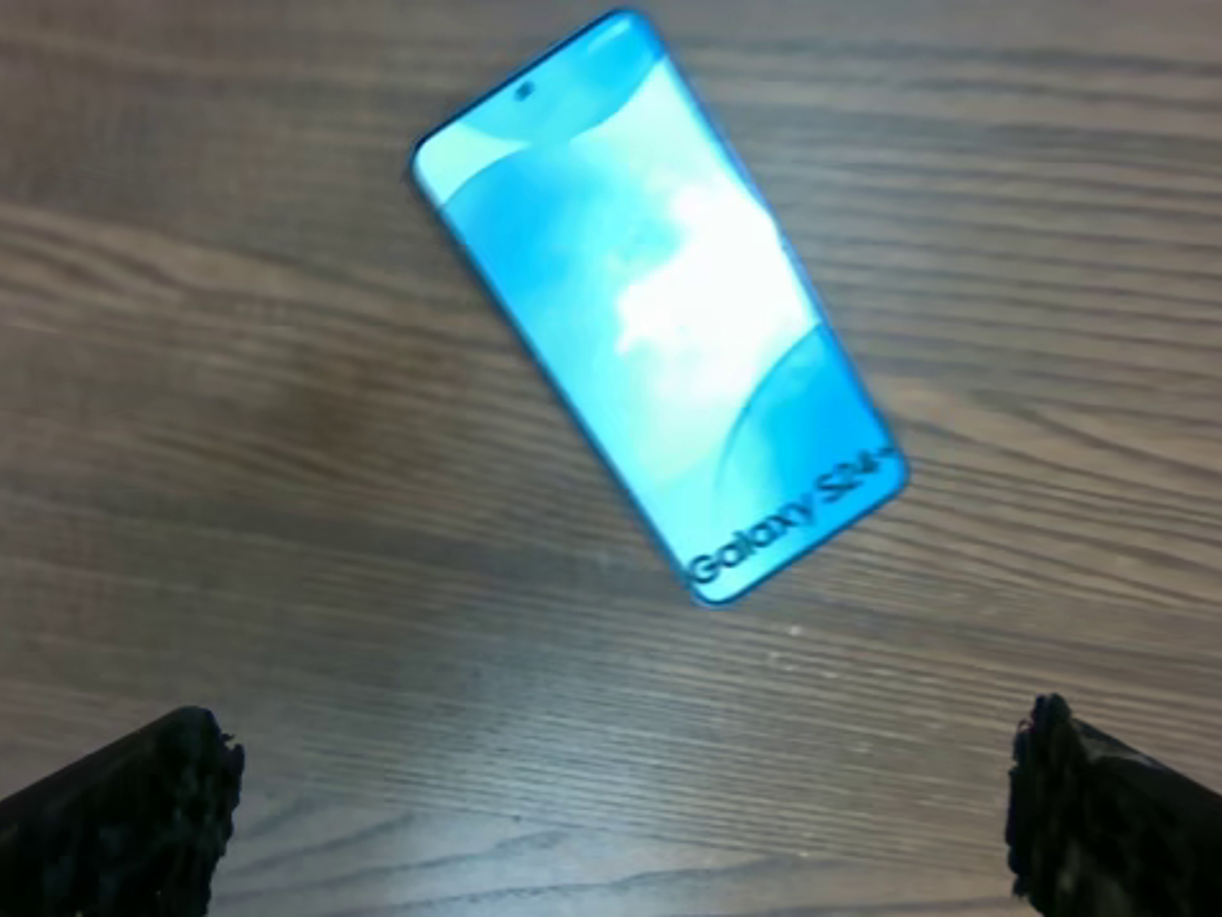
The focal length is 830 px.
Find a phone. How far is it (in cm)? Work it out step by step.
Pixel: (581, 177)
Endpoints: (515, 75), (819, 543)
Size in pixels = √((819 - 515)² + (543 - 75)²) = 558 px
Actual size ≈ 15.6 cm
Distance from the camera = focal length × actual size / size in pixels = 830 × 15.6 / 558 = 23.2 cm
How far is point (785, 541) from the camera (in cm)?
24.8
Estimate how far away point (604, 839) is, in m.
0.270
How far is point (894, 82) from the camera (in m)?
0.235
